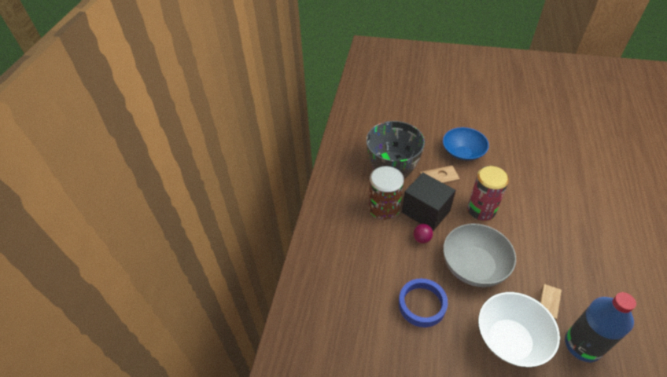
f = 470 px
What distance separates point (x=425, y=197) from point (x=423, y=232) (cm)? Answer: 7.8
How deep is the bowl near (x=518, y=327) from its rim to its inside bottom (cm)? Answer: 5.4
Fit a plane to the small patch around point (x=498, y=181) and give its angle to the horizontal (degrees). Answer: 0
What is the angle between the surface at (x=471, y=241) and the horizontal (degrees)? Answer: 34
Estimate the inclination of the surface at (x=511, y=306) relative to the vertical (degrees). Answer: 30
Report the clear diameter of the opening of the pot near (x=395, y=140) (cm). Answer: 13.5
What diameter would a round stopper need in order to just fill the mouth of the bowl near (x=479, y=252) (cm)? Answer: 14.2
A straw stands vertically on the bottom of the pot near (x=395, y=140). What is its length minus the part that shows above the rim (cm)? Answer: 8.9
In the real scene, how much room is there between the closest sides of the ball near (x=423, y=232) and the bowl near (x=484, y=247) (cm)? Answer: 3.2
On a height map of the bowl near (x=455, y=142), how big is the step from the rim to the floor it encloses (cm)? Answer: 3.4
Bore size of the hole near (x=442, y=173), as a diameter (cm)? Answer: 2.3
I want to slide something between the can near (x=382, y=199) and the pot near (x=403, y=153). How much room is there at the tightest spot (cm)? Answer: 3.2
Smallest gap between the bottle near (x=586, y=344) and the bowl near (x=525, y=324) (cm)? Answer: 3.3
